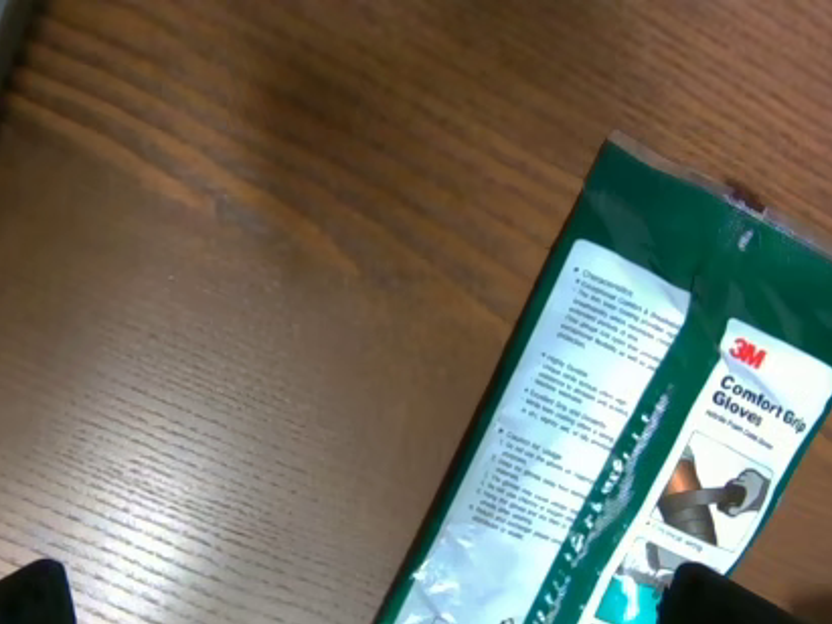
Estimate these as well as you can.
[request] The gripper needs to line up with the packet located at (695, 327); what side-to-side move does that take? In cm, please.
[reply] 13.3 cm to the right or so.
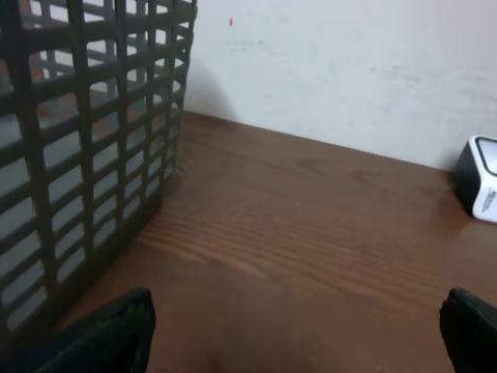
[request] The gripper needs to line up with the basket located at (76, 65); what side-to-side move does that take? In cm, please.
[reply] 11.4 cm to the left or so.
